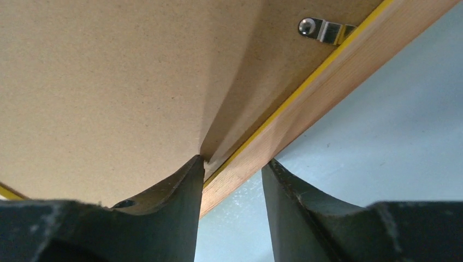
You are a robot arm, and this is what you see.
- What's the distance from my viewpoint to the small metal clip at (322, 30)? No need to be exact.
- 9 centimeters.
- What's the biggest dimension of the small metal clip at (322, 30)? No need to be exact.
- 2 centimeters.
